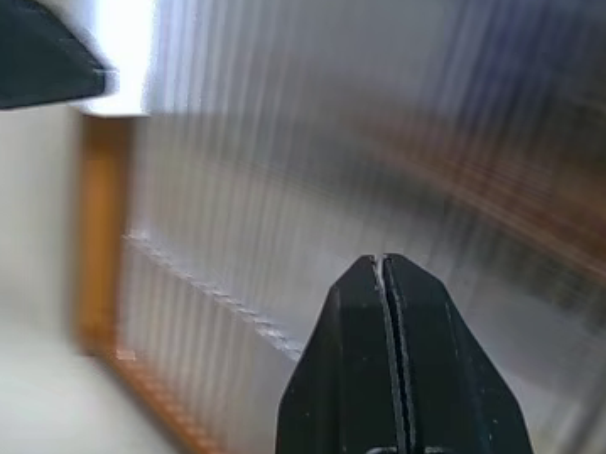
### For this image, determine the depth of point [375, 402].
7.2 cm.

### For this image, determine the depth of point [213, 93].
22.2 cm.

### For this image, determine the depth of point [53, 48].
15.6 cm.

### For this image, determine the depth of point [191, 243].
25.1 cm.

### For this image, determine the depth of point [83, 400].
29.7 cm.

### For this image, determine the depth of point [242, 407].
24.9 cm.

